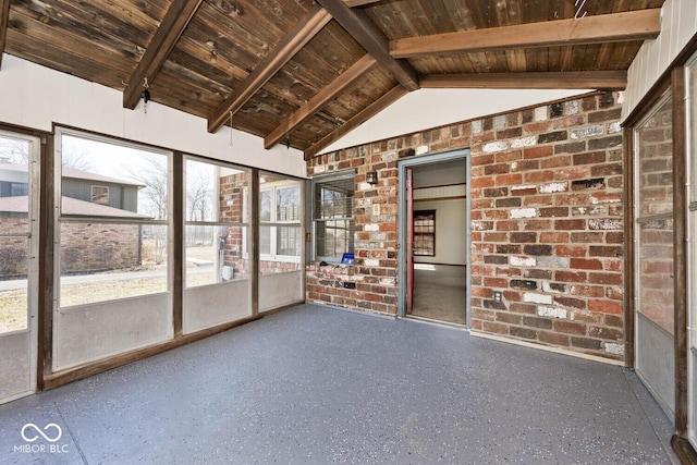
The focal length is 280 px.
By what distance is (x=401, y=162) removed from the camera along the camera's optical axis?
3.91 meters

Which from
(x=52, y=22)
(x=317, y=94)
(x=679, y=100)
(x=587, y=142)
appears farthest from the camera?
(x=317, y=94)

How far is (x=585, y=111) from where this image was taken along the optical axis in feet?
8.86

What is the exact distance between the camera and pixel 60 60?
87.2 inches

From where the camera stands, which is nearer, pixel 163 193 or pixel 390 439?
pixel 390 439

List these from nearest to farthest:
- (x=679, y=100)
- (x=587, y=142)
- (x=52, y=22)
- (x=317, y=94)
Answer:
1. (x=679, y=100)
2. (x=52, y=22)
3. (x=587, y=142)
4. (x=317, y=94)

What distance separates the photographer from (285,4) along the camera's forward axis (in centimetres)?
220

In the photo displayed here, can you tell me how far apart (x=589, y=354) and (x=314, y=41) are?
393cm

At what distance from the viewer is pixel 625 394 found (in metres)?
2.09

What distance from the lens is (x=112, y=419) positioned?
184cm

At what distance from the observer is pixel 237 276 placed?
12.4 feet

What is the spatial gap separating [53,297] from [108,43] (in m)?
2.08

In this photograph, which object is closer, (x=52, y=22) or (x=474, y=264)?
(x=52, y=22)

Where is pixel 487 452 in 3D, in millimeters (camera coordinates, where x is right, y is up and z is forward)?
(775, -1227, 1565)

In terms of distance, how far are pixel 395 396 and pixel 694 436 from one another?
162 centimetres

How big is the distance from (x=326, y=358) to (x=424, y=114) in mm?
3082

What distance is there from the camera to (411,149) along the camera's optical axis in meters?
3.76

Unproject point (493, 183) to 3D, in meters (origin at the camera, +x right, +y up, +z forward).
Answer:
(1.62, 0.55, 3.14)

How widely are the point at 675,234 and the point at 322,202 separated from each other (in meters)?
3.98

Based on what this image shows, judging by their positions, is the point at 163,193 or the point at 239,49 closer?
the point at 239,49

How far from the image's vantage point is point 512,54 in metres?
2.65

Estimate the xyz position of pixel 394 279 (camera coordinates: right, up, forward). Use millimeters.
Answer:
(647, -655, 3924)

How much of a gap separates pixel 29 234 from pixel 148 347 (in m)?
1.38
